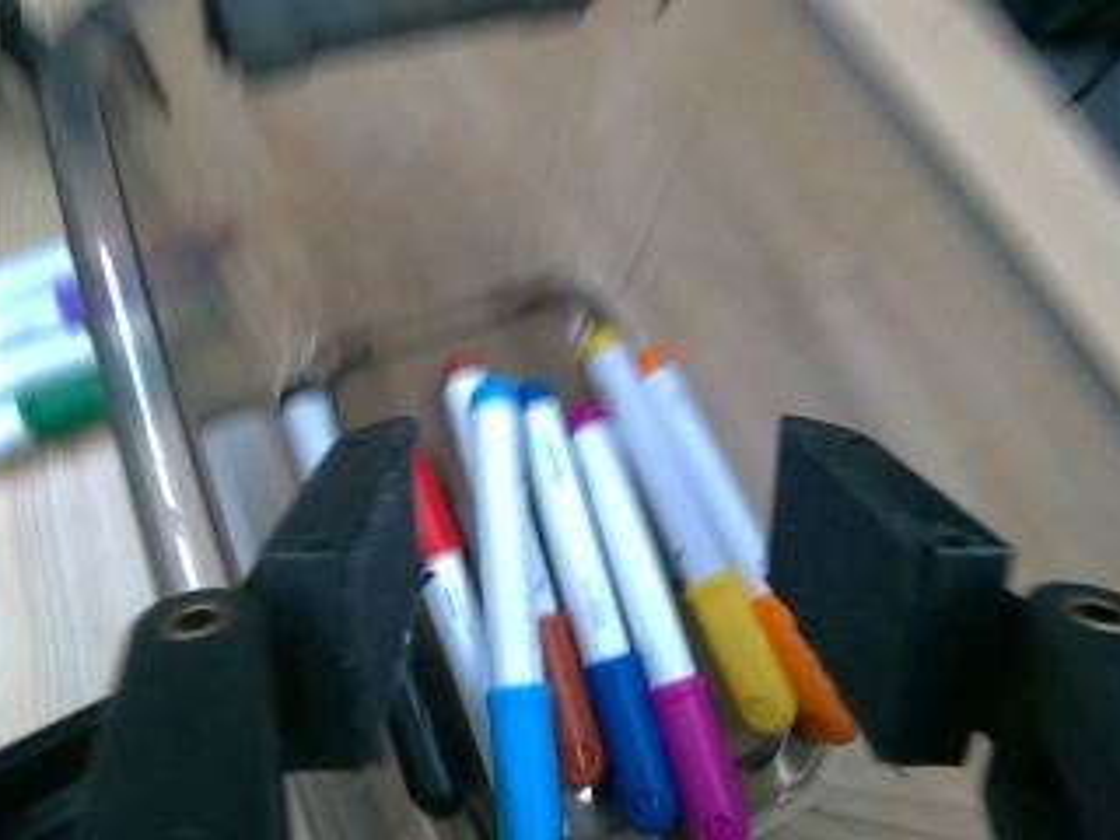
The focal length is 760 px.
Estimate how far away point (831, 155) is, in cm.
18.0
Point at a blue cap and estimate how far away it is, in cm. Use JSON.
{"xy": [642, 778], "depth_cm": 20.6}
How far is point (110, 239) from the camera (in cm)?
12.5
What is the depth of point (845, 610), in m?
0.083
